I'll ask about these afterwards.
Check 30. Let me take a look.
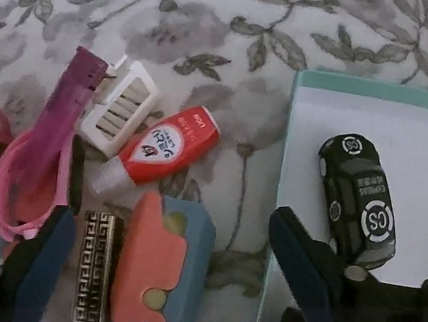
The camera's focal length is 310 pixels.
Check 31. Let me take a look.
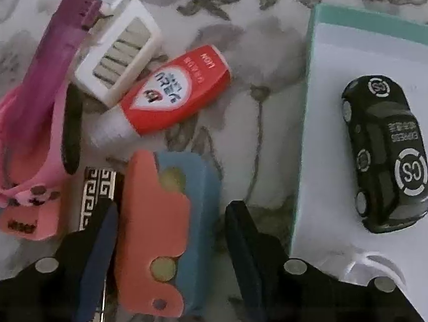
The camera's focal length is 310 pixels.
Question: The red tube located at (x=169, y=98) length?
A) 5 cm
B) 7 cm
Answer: B

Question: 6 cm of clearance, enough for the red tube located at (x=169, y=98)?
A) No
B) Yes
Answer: B

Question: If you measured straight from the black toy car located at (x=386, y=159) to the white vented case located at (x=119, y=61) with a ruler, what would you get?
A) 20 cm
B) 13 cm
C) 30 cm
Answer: B

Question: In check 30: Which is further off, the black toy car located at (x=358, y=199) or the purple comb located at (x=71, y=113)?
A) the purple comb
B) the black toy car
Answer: A

